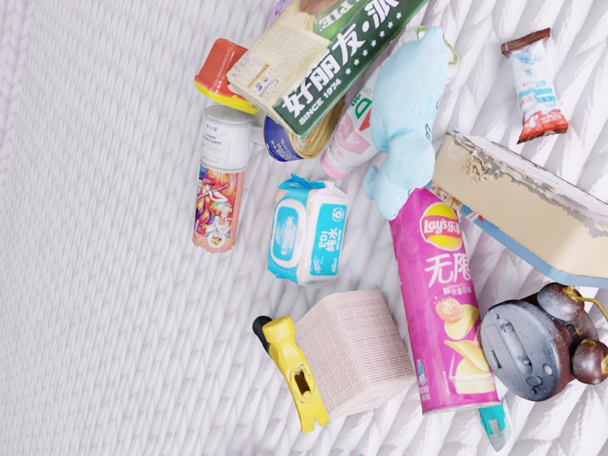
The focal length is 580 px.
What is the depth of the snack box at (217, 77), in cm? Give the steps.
Edges: (226, 39), (226, 106)
Real size across the view ≈ 9.3 cm
Apparent size = 106 - 39 = 67 px
Depth = focal length * real size / apparent size = 580 * 9.3 / 67 = 80.5 cm
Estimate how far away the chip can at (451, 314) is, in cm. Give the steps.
Edges: (418, 188), (460, 409)
Real size across the view ≈ 21.3 cm
Apparent size = sqrt((460 - 418)^2 + (409 - 188)^2) = 225 px
Depth = focal length * real size / apparent size = 580 * 21.3 / 225 = 54.9 cm
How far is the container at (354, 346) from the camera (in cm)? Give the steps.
Edges: (328, 295), (377, 407)
Real size across the view ≈ 13.5 cm
Apparent size = sqrt((377 - 328)^2 + (407 - 295)^2) = 122 px
Depth = focal length * real size / apparent size = 580 * 13.5 / 122 = 64.2 cm
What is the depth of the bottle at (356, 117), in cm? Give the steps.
Edges: (320, 165), (446, 39)
Real size across the view ≈ 19.7 cm
Apparent size = sqrt((446 - 320)^2 + (165 - 39)^2) = 178 px
Depth = focal length * real size / apparent size = 580 * 19.7 / 178 = 64.2 cm
